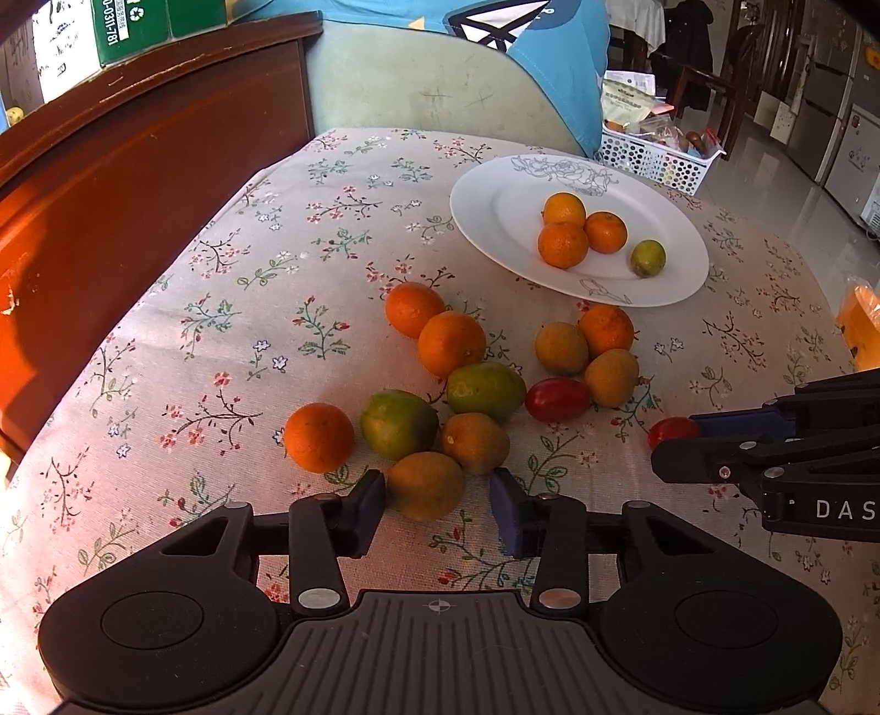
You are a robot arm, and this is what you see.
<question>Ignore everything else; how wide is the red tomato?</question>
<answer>Roughly 0.8 inches.</answer>
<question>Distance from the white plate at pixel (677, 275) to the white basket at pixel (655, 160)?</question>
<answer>Roughly 42.6 inches.</answer>
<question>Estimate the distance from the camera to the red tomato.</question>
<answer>Approximately 7.1 inches.</answer>
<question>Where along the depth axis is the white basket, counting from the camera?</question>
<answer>Somewhere near 39.4 inches.</answer>
